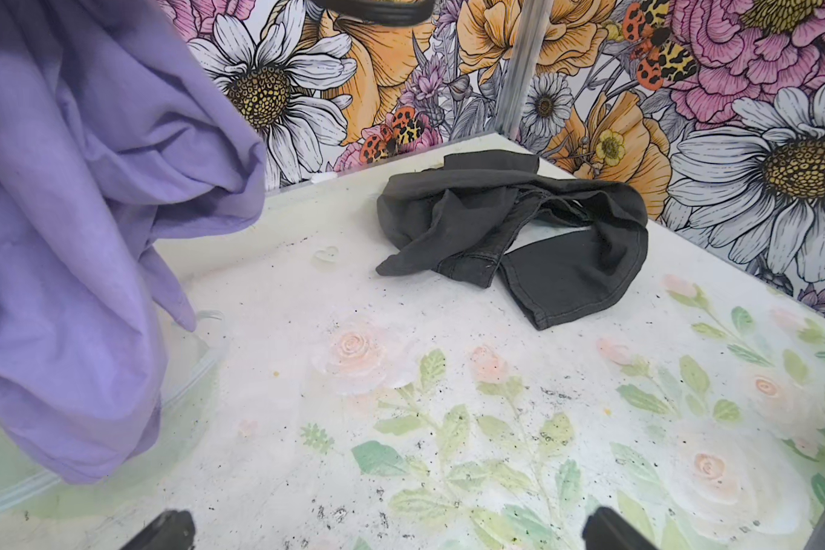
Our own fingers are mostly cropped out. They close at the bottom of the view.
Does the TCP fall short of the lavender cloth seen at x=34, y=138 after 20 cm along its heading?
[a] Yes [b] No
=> b
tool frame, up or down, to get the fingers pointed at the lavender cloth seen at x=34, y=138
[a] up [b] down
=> a
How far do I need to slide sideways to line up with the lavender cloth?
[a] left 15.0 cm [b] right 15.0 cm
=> a
